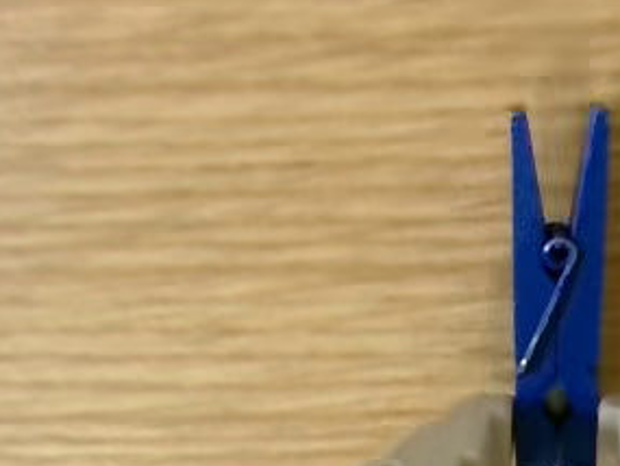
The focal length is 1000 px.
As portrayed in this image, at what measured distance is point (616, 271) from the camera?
0.380 feet

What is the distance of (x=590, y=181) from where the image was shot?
0.355 ft

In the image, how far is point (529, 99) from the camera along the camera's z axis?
114 millimetres

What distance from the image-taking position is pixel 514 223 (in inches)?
4.40

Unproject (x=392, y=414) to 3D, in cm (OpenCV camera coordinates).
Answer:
(1.0, 2.4, 12.7)

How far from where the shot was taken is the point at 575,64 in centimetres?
11.2

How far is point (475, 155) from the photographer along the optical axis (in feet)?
0.384

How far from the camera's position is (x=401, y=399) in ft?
0.413

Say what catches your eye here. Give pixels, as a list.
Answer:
- wooden table (81, 53)

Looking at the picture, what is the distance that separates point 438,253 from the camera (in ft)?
0.395

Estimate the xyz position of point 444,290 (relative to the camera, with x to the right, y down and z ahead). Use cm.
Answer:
(1.6, 0.7, 12.1)
